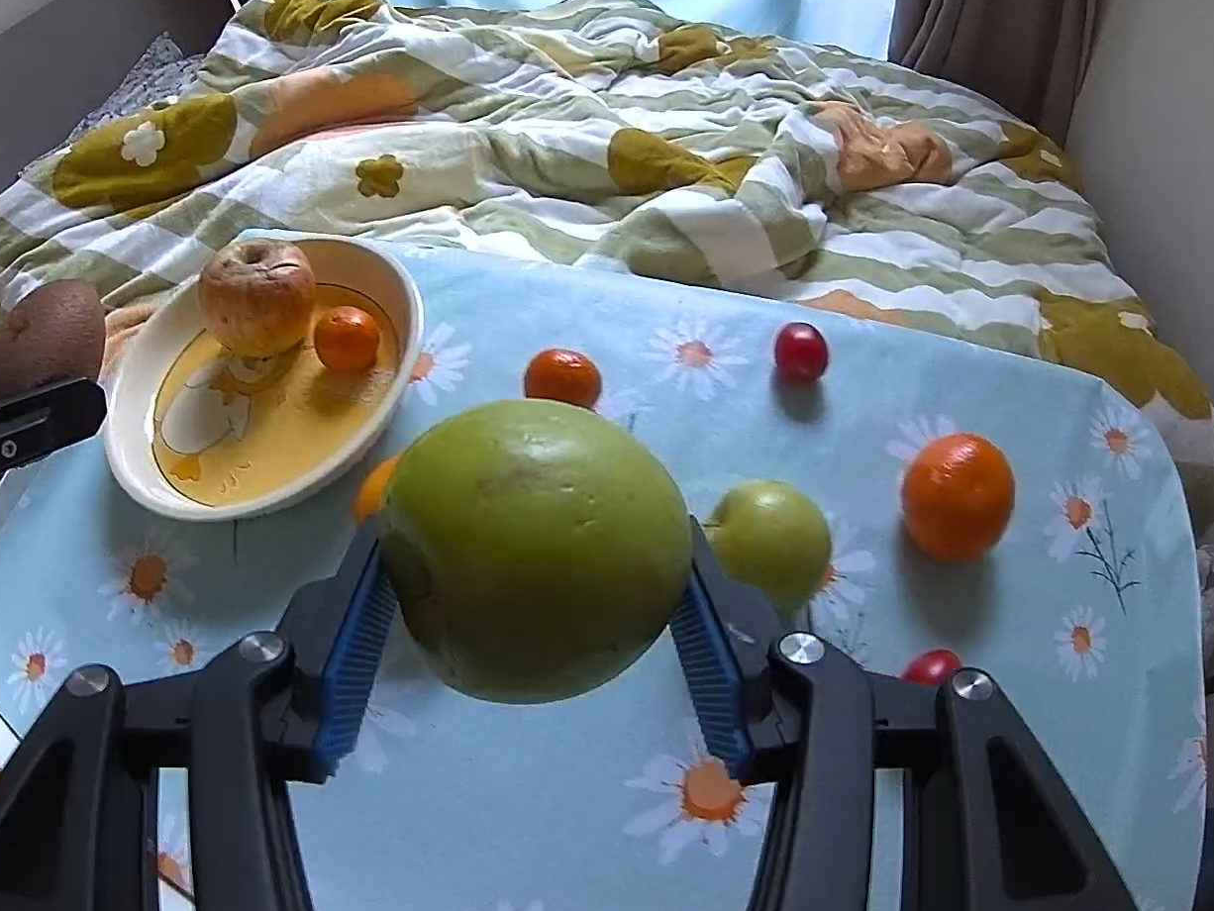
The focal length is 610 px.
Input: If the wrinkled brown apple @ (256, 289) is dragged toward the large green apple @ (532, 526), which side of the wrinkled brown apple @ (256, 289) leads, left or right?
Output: right
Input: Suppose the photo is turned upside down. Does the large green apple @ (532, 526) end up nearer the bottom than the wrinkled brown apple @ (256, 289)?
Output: no
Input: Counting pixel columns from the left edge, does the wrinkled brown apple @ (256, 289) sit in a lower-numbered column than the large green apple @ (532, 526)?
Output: yes
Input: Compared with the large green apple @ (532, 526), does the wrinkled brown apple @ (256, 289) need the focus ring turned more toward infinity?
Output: yes
